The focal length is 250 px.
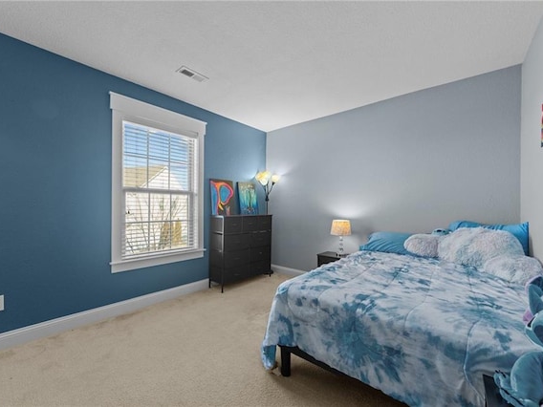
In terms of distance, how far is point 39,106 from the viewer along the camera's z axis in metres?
2.23

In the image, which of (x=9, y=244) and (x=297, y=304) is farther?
(x=9, y=244)

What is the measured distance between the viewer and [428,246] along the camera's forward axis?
269cm

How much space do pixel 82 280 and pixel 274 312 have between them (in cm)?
206

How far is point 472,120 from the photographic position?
2.87 metres

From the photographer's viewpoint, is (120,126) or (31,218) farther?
(120,126)

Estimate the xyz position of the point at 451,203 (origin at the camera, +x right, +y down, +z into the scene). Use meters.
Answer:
(2.06, 0.01, 2.98)

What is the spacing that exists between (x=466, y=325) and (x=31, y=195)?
3267 mm

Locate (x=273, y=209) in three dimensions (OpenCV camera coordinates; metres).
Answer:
(0.04, 0.11, 4.65)

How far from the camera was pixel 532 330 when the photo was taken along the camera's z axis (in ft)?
2.94

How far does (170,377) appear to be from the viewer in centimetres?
173

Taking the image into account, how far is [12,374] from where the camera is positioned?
1.72m

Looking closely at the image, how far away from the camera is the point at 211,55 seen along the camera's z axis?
93.5 inches

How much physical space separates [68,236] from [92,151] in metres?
0.89

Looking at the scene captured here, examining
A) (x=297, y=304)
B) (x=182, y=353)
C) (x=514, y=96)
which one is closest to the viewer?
(x=297, y=304)

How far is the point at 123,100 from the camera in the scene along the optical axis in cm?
277

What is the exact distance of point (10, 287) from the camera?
208 centimetres

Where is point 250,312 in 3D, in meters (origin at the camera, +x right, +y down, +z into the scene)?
(-0.23, 1.21, 2.79)

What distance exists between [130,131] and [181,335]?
2287 millimetres

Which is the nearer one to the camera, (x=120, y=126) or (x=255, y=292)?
(x=120, y=126)

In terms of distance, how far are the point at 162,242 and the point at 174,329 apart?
1.17m

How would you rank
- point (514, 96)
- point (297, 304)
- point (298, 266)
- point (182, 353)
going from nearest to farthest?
point (297, 304)
point (182, 353)
point (514, 96)
point (298, 266)

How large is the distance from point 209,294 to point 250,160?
2297 mm
